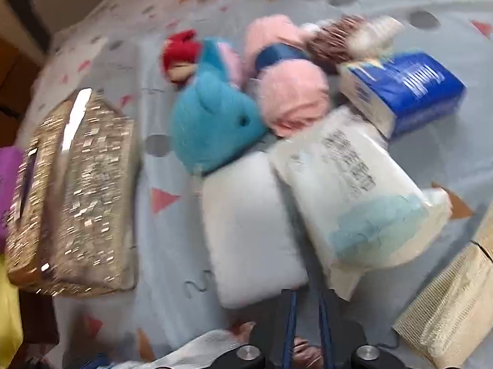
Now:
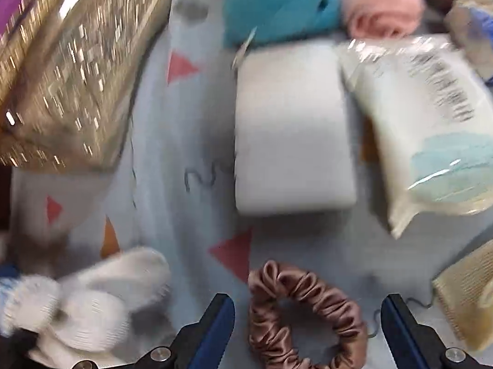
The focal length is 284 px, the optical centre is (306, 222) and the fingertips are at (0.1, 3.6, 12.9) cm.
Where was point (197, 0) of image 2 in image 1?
[160, 135]
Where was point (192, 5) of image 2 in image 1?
[157, 140]
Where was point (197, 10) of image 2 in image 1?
[162, 145]
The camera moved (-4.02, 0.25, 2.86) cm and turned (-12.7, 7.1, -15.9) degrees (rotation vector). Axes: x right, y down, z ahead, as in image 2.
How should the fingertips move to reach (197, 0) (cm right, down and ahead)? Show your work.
Same point in image 1: (160, 135)
Lens distortion: too large to triangulate
Depth: about 13.5 cm
Right of the camera: about -7.2 cm
Down from the camera: about -14.8 cm
Offset = (right, down, depth) - fingertips = (-7.2, -14.8, 13.5) - (0.1, 3.6, 12.9) = (-7.3, -18.4, 0.6) cm
Between the fingers? no
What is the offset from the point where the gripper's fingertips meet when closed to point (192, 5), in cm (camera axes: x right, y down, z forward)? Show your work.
Same point in image 1: (157, 140)
Lens distortion: too large to triangulate
Depth: about 13.5 cm
Right of the camera: about -7.5 cm
Down from the camera: about -14.4 cm
Offset = (right, down, depth) - fingertips = (-7.5, -14.4, 13.5) - (0.1, 3.6, 12.9) = (-7.6, -18.0, 0.6) cm
Between the fingers? no
